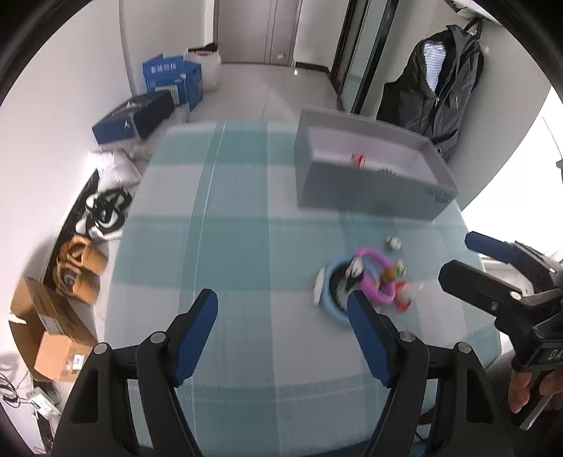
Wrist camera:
the surface at (369, 401) distance from viewpoint ... 13.0 centimeters
real distance the surface at (234, 106) to the surface at (221, 95) ... 22.0 centimeters
the surface at (150, 88) z-depth ... 86.1 centimeters
the surface at (230, 97) or the surface at (331, 165) in front ... the surface at (331, 165)
